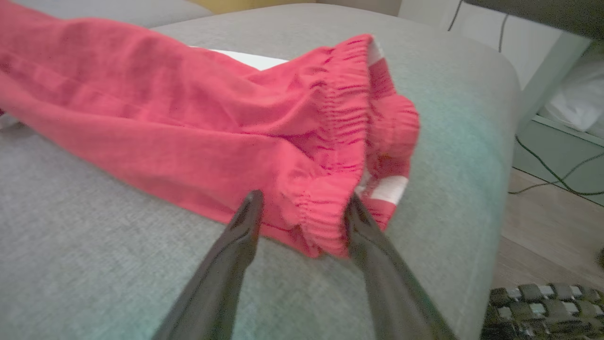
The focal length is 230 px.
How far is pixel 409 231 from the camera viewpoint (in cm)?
12.1

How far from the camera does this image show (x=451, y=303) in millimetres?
101
